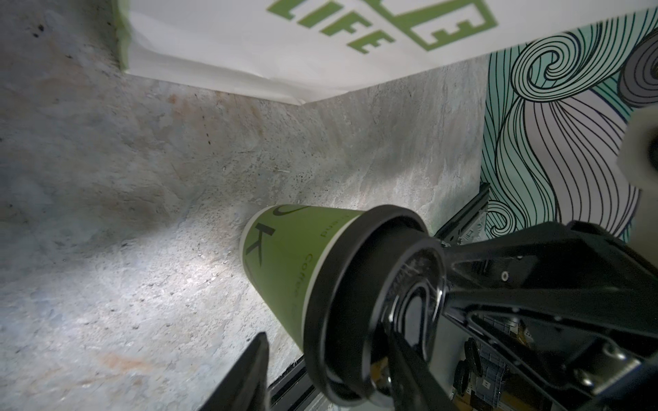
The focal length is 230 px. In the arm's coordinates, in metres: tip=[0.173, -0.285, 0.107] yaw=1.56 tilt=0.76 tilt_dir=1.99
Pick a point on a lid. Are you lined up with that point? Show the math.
Lid: pixel (356, 284)
Going straight down, the gripper lands at: (322, 345)
Gap right in the picture ~ 0.008 m
Gap up in the picture ~ 0.026 m
Picture right, in the arm's axes = (cos(yaw), sin(yaw)) = (cos(1.56), sin(1.56)) = (0.011, 1.000)
Picture up, in the arm's axes = (-sin(yaw), cos(yaw)) = (-1.000, 0.011)
Move = gap right * picture right + gap up * picture up = 0.008 * (0.011, 1.000) + 0.026 * (-1.000, 0.011) = (-0.026, 0.008) m
Goal = tip + move = (0.173, -0.285) + (-0.026, 0.008) = (0.147, -0.277) m
Length of the move = sqrt((-0.026)**2 + 0.008**2) = 0.027 m
Lined up (within 0.02 m)? 0.027 >= 0.02, so no
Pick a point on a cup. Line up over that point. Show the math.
Cup: pixel (284, 256)
Going straight down, the gripper lands at: (322, 345)
Gap right in the picture ~ 0.002 m
Gap up in the picture ~ 0.027 m
Picture right, in the arm's axes = (cos(yaw), sin(yaw)) = (cos(1.56), sin(1.56)) = (0.011, 1.000)
Picture up, in the arm's axes = (-sin(yaw), cos(yaw)) = (-1.000, 0.011)
Move = gap right * picture right + gap up * picture up = 0.002 * (0.011, 1.000) + 0.027 * (-1.000, 0.011) = (-0.027, 0.002) m
Goal = tip + move = (0.173, -0.285) + (-0.027, 0.002) = (0.146, -0.283) m
Length of the move = sqrt((-0.027)**2 + 0.002**2) = 0.027 m
Lined up before moving (within 0.02 m)? 0.027 >= 0.02, so no
